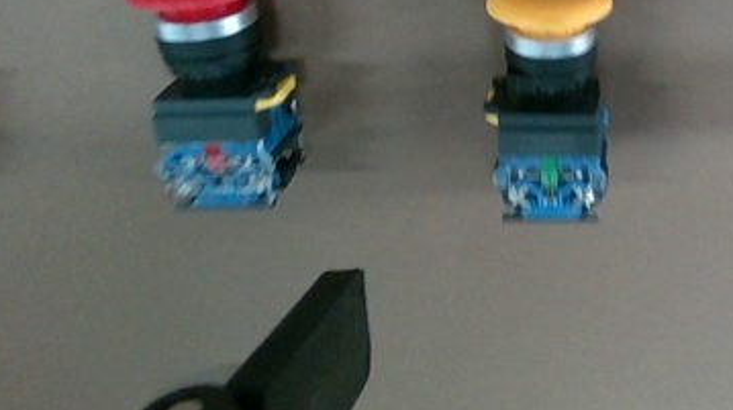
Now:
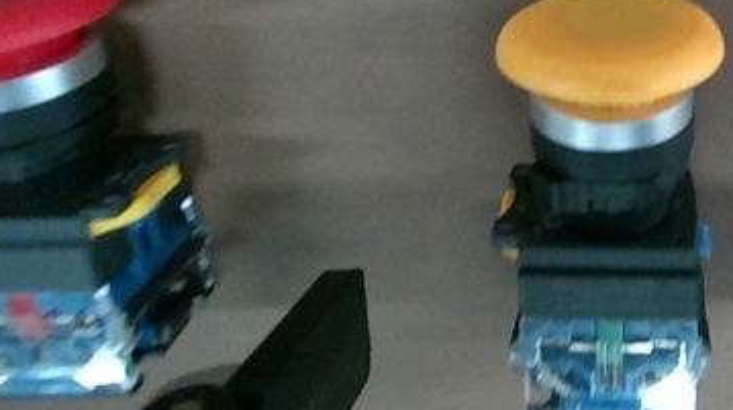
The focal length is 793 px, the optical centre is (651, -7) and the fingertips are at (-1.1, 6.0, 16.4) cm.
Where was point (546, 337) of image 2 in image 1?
[513, 168]
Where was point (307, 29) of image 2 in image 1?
out of view
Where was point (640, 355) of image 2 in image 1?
[566, 180]
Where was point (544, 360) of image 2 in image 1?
[512, 182]
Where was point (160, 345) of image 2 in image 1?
[282, 184]
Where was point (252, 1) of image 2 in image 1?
out of view
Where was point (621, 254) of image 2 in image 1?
[556, 118]
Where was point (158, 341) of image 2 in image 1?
[281, 181]
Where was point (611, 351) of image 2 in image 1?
[550, 177]
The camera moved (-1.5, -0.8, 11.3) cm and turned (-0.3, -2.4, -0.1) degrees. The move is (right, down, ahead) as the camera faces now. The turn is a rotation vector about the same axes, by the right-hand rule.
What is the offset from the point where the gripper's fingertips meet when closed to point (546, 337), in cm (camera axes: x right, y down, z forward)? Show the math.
Match in image 1: (513, 168)
Lens distortion: small
Without the rotation = (513, 168) rotated by (0.3, 2.4, 0.1) degrees = (547, 162)
Shift in y = 162 - 337 = -175 px
Pixels from centre = 162 - (-7) = 169 px
Depth = (focal length * move down - pixels from centre * move ahead) / shift = (793 * (-0.8) - 169 * 11.3) / (-175) = (-634.4 - 1909.7) / (-175) = -2544.1 / (-175) = 14.5 cm
Right of the camera = (x - centre x) * depth / focal length = (546 - 651) * 14.5 / 793 = -1.9 cm
Down from the camera = (y - centre y) * depth / focal length = (337 - (-7)) * 14.5 / 793 = 6.3 cm
From the fingertips = (right, down, depth) - fingertips = (-1.9, 6.3, 14.5) - (-1.1, 6.0, 16.4) = (-0.8, 0.3, -1.9) cm
If I closed now, would that point be between the fingertips? yes
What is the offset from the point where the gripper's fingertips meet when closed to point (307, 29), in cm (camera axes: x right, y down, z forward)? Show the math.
Match in image 1: out of view, so can't triangulate
Depth ~ 15.5 cm
Right of the camera = (x - centre x) * depth / focal length = (307 - 651) * 15.5 / 793 = -6.7 cm
Down from the camera = (y - centre y) * depth / focal length = (29 - (-7)) * 15.5 / 793 = 0.7 cm
From the fingertips = (right, down, depth) - fingertips = (-6.7, 0.7, 15.5) - (-1.1, 6.0, 16.4) = (-5.6, -5.3, -0.9) cm
If I closed now, would that point be between the fingertips? no
